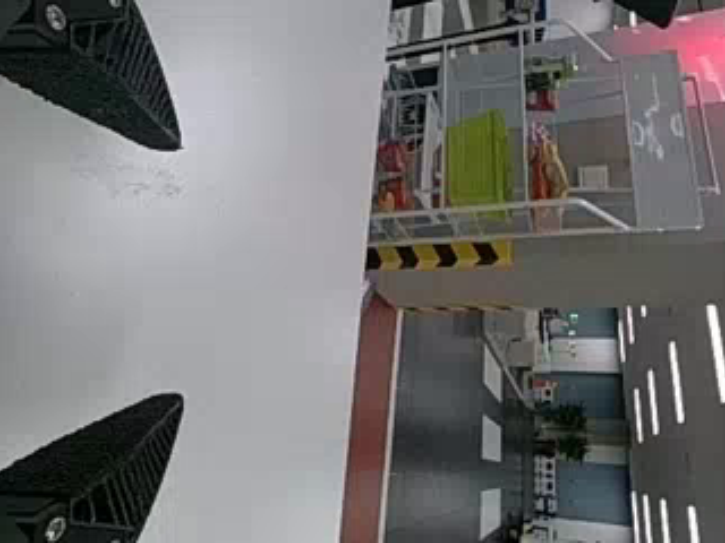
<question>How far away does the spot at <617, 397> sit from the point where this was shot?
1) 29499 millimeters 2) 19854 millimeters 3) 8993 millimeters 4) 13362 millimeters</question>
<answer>3</answer>
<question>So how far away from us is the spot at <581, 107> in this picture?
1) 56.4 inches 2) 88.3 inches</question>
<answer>2</answer>
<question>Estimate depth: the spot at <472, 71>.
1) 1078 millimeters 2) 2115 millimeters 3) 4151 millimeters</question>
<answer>2</answer>
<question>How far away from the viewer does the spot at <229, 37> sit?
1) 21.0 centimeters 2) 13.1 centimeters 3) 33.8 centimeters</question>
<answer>3</answer>
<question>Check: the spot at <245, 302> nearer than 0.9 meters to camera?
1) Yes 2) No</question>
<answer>1</answer>
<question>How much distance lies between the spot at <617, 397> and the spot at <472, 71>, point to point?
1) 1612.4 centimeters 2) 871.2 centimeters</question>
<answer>2</answer>
